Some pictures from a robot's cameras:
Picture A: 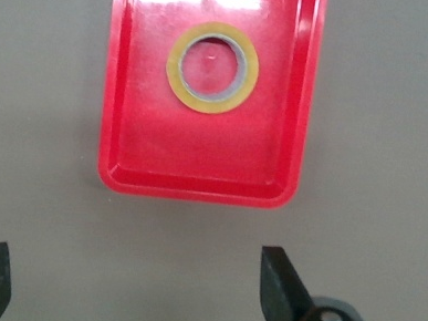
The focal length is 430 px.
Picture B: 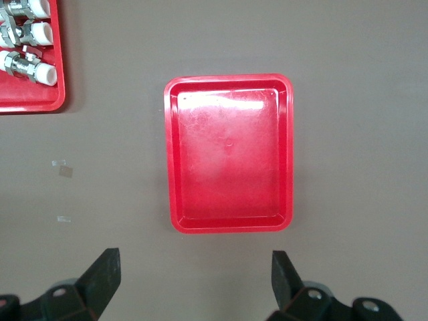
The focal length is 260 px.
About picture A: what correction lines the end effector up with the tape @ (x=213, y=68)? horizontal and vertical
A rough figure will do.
right by 7 centimetres, up by 5 centimetres

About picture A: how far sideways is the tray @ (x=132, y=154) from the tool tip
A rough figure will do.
left by 3 centimetres

